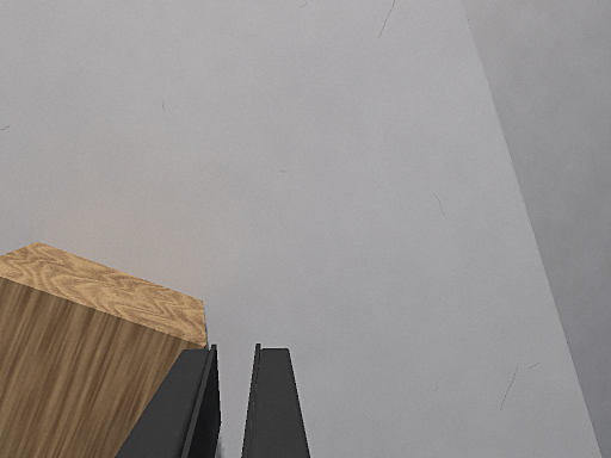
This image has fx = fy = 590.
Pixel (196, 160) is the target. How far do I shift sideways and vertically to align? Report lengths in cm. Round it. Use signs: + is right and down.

[-3, -1]

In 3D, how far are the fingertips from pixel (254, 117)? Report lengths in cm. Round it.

14

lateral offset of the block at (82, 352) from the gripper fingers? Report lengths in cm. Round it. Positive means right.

-5

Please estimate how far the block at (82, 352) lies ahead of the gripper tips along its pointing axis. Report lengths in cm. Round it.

5

